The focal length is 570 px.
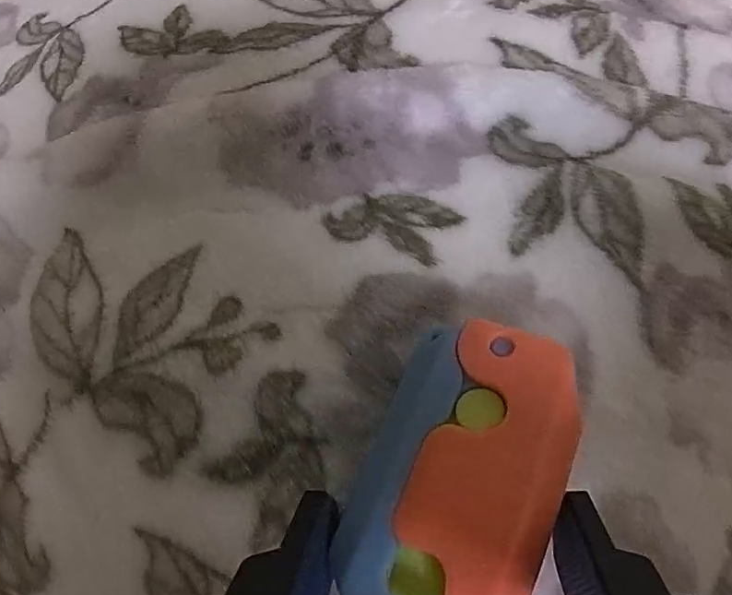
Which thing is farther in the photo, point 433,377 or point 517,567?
point 433,377

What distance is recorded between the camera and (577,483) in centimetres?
12.9

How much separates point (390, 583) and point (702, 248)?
0.132 meters

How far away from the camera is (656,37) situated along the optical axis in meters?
0.185

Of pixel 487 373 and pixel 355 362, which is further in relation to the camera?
pixel 355 362

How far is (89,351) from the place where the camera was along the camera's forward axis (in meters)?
0.144

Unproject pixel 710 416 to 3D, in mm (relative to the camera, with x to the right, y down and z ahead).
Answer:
(95, 31, 134)

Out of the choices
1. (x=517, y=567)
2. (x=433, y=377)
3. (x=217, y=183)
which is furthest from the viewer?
(x=217, y=183)

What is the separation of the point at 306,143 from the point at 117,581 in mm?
132

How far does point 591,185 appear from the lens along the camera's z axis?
15.7 centimetres

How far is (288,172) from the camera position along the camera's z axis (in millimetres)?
163

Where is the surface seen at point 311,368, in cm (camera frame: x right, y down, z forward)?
(-1.4, 1.8, 14.2)

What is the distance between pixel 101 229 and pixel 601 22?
0.620 feet

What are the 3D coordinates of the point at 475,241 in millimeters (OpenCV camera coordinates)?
(30, -16, 153)

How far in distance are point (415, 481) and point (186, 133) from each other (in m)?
0.122

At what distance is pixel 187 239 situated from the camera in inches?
6.12

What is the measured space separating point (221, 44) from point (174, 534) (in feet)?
0.522

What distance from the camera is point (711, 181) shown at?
0.156 metres

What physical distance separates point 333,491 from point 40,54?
0.206m

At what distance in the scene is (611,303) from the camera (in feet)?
0.479

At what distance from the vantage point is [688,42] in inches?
7.29

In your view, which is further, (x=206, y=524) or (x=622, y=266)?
(x=622, y=266)

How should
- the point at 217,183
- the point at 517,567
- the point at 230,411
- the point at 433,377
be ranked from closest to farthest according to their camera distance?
the point at 517,567
the point at 433,377
the point at 230,411
the point at 217,183
